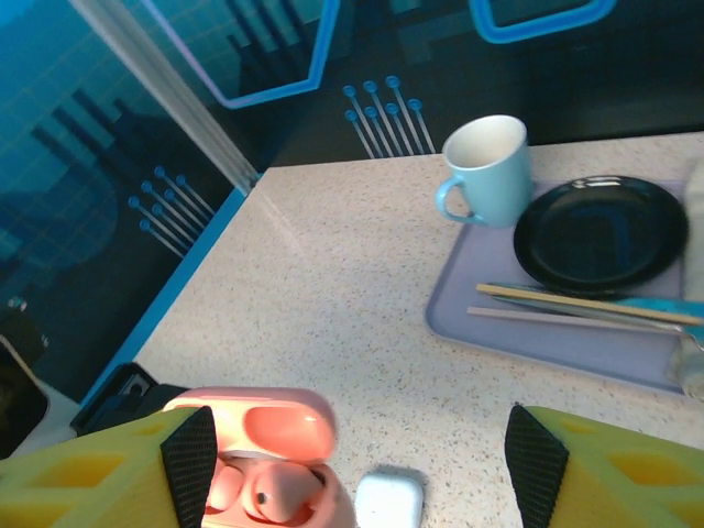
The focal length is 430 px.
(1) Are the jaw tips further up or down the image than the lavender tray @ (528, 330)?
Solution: down
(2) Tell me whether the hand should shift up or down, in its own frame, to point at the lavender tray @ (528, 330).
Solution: down
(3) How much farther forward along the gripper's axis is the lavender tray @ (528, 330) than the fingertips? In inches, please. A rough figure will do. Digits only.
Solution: 11
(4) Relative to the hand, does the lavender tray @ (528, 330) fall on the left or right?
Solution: right
